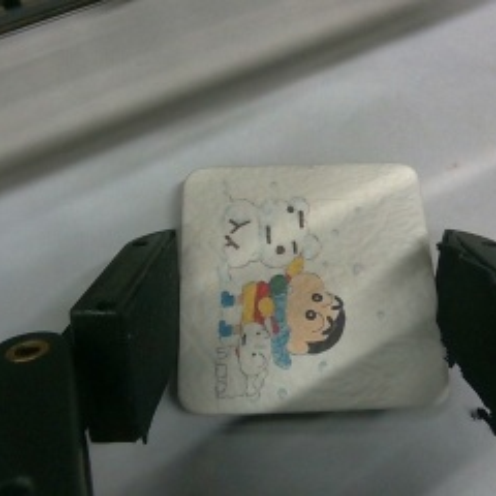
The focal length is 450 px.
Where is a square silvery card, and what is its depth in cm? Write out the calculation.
Position in the image: (311, 335)
Edges: (182, 289), (435, 289)
Apparent size = 435 - 182 = 253 px
Real size ~ 5.1 cm
Depth = focal length * real size / apparent size = 450 * 5.1 / 253 = 9.1 cm
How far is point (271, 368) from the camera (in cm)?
8.5
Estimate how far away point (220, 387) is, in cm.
8.5
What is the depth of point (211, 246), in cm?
9.3
